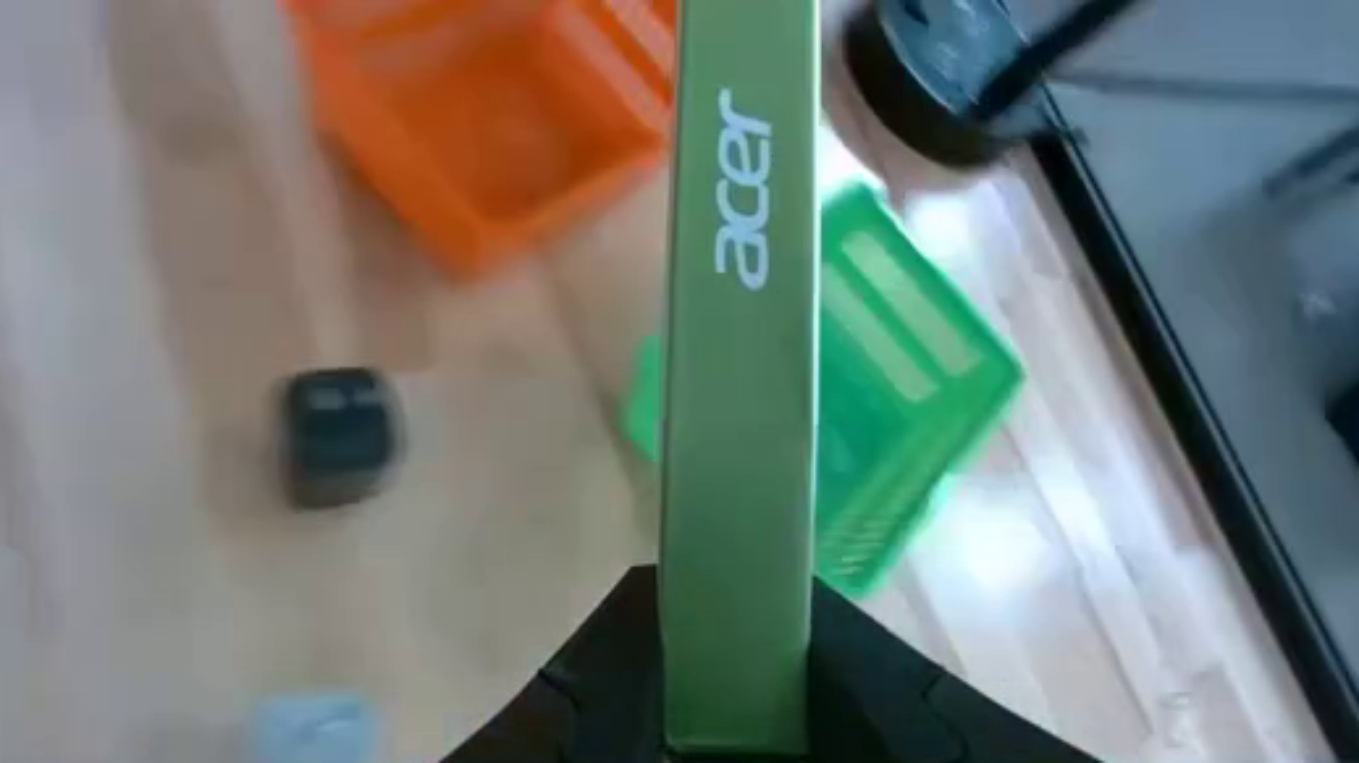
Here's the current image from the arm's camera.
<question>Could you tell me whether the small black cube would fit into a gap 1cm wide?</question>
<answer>no</answer>
